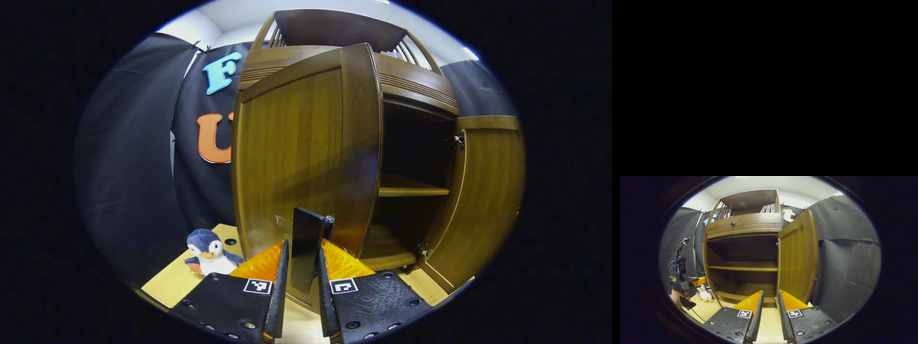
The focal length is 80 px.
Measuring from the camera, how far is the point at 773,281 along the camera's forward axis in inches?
30.90

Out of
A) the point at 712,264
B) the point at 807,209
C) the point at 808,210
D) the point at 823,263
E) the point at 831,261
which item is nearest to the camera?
the point at 808,210

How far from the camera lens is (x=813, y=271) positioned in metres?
0.125

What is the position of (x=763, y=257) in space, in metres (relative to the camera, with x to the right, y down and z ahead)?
(-0.058, -0.045, 0.703)

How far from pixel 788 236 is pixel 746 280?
2.334ft

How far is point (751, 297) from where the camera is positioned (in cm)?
11.1

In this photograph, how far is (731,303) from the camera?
0.520 m

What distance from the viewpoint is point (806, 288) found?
0.143 metres

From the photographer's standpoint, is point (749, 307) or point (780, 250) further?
point (780, 250)

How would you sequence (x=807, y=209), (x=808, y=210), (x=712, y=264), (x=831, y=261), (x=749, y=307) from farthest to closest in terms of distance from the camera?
(x=807, y=209) > (x=831, y=261) > (x=712, y=264) > (x=808, y=210) > (x=749, y=307)

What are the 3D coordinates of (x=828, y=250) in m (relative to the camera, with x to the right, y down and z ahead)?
(0.643, -0.133, 0.630)

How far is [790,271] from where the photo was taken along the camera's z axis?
247mm

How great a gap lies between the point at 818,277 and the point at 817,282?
3.20 inches

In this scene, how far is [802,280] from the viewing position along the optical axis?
0.545 feet

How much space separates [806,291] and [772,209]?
797 mm

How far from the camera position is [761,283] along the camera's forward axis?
76.7cm

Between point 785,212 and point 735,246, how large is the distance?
0.940m

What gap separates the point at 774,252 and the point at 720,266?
1.605 feet

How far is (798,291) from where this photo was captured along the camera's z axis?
0.583 feet

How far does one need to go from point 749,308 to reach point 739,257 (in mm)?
683

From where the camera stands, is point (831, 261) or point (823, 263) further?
point (823, 263)

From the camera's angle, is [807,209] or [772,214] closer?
[772,214]

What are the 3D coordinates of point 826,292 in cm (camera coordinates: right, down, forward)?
(65.6, 38.9, 60.2)
